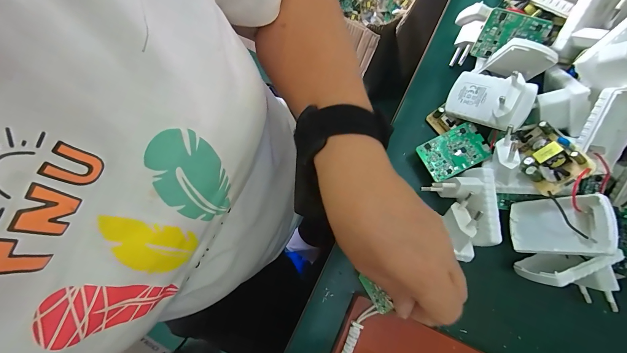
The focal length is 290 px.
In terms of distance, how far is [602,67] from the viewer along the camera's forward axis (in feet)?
0.630

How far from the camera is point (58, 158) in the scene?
0.124m

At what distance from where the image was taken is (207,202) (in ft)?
0.580

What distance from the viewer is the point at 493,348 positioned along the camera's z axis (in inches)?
9.02

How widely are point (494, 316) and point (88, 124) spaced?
0.992 feet

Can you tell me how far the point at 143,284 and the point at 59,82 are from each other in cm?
11.0

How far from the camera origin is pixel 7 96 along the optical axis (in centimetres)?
10.6

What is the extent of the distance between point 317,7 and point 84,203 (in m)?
0.196

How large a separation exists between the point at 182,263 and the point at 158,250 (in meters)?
0.028

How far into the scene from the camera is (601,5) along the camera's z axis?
22.1cm

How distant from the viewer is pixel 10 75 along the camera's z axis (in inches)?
4.05

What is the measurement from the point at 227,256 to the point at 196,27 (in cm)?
18.4

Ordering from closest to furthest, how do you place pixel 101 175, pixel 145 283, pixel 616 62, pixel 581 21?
pixel 101 175 < pixel 145 283 < pixel 616 62 < pixel 581 21

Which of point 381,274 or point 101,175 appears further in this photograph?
point 381,274

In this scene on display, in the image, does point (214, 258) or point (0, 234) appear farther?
point (214, 258)

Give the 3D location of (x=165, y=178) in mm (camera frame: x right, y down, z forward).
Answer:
(-75, 1, 146)

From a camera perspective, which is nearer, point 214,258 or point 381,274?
point 381,274

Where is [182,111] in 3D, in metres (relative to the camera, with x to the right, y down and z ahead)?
(-0.065, -0.032, 0.142)

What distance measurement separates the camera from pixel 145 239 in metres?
0.151

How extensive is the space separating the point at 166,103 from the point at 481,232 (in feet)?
0.738

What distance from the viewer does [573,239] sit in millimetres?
197

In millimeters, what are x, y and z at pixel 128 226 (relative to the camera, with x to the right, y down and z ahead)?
(-94, 26, 146)

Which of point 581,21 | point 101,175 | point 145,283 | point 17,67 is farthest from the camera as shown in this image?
point 581,21
